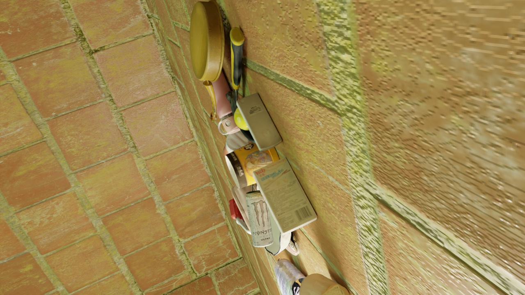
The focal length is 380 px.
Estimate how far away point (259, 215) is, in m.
0.99
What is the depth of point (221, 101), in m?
1.10
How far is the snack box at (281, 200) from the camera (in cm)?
83.9
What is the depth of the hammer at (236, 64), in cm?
93.2
